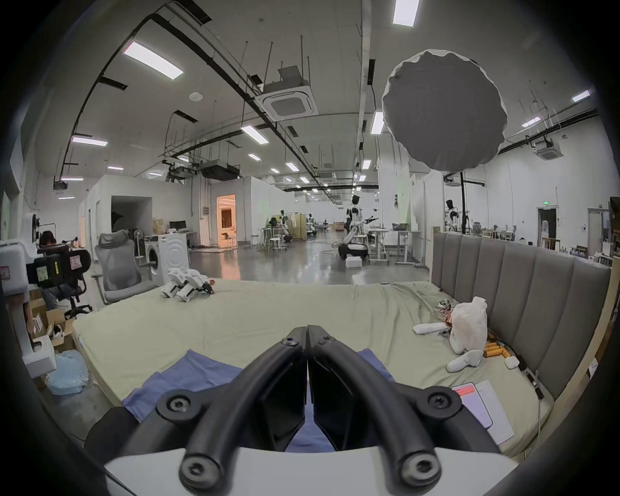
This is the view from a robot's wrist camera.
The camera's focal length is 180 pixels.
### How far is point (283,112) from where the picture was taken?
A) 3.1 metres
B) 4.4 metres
A

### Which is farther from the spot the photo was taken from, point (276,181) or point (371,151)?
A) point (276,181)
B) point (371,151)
A

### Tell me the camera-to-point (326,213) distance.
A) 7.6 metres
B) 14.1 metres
A

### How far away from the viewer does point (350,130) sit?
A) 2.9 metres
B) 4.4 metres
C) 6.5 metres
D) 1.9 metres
C

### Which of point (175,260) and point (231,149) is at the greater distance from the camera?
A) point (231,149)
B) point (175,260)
A

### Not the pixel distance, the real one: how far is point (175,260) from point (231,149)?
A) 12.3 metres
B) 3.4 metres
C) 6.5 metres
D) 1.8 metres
C

